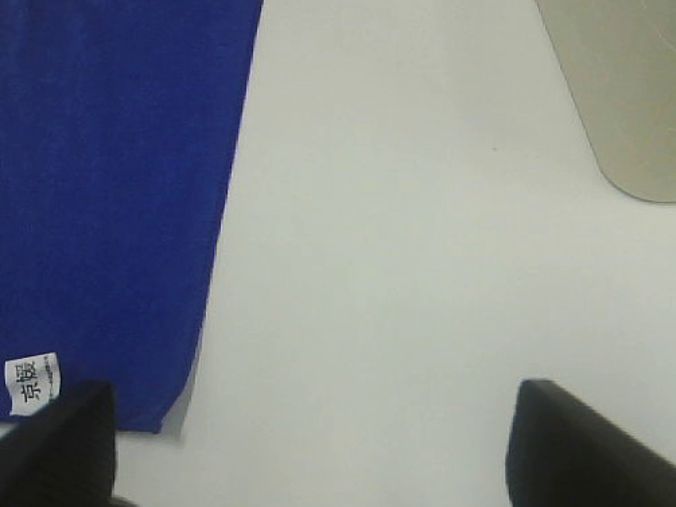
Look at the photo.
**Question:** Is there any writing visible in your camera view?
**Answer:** Yes, there are printed characters in view.

**Question:** How long would a straight line from the tag at (x=31, y=385) to the point at (x=651, y=175) be in centimetres? Return JSON.
**Answer:** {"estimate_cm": 36.5}

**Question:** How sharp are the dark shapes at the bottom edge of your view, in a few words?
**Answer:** Blurry and out of focus

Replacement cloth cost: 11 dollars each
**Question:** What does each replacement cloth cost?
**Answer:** Each replacement cloth costs 11 dollars.

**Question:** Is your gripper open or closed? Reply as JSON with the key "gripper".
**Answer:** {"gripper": "open"}

